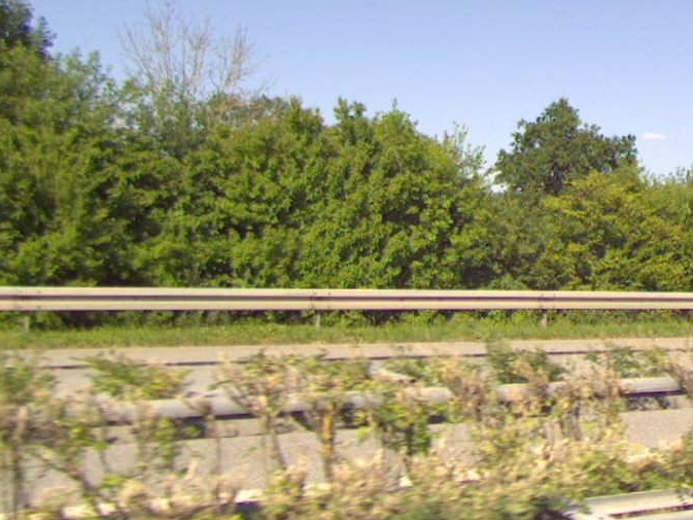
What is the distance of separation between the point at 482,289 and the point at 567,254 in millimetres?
5457

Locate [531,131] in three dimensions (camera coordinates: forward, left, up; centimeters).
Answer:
(5635, -1039, 699)

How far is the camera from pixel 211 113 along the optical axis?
2114 cm

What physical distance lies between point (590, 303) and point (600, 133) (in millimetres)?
32650

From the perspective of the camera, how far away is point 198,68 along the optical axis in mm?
30994

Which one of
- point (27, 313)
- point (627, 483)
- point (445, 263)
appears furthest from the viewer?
point (445, 263)

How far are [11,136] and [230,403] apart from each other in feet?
46.9

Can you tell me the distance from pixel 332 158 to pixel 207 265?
296 centimetres

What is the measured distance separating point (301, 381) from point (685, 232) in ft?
63.5

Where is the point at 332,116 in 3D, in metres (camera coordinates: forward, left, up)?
(20.39, 0.21, 2.69)

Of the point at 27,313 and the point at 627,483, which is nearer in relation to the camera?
the point at 627,483

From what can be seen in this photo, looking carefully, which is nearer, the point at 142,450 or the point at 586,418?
the point at 142,450

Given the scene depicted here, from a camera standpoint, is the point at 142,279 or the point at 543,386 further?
the point at 142,279

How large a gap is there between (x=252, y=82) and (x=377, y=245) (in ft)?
39.5

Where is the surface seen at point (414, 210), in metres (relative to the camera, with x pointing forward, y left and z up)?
(20.77, -1.40, 0.97)

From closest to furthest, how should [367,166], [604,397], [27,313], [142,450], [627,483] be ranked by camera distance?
[627,483] < [142,450] < [604,397] < [27,313] < [367,166]

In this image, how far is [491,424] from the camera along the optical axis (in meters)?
4.23

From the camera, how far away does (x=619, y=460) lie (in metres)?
3.50

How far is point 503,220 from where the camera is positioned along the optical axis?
20386 mm

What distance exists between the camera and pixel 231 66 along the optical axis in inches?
1167

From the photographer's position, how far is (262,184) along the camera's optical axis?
1880cm

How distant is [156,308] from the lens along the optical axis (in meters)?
18.1

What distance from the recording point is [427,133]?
21828mm
